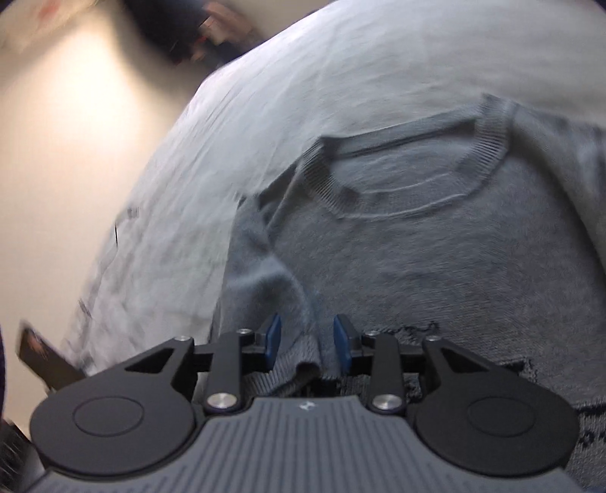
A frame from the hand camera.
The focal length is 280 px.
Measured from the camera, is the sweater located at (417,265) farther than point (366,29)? No
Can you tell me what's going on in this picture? A black gripper with blue-tipped fingers is over a grey knit top with dark patterning, laid out on a pale, wrinkled cloth surface.
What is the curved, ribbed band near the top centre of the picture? The neckline of a grey top
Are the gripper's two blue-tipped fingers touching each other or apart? They are apart, with a gap between them.
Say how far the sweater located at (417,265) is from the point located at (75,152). Roughly 74.8 inches.
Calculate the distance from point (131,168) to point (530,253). Approximately 76.9 inches.
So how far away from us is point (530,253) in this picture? Approximately 4.4 inches.
